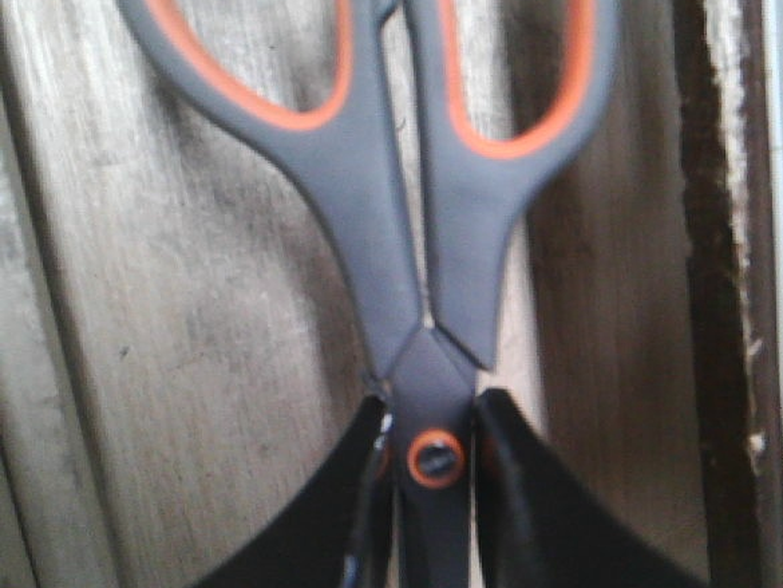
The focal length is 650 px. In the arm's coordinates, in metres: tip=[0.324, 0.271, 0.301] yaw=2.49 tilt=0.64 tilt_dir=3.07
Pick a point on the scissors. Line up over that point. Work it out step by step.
Scissors: at (426, 446)
Going straight down, the gripper lands at: (437, 442)
Offset right in the picture ~ -0.009 m
Offset up in the picture ~ 0.003 m
Picture right, in the arm's axes = (cos(yaw), sin(yaw)) = (cos(2.49), sin(2.49)) = (-0.795, 0.606)
Picture up, in the arm's axes = (-sin(yaw), cos(yaw)) = (-0.606, -0.795)
Move = offset right * picture right + offset up * picture up = -0.009 * (-0.795, 0.606) + 0.003 * (-0.606, -0.795) = (0.005, -0.008) m
New position = tip + move = (0.324, 0.271) + (0.005, -0.008) = (0.329, 0.263) m
Length of the move = sqrt(0.005**2 + (-0.008)**2) = 0.009 m
Already lined up (within 0.02 m)? 0.009 < 0.02, so yes
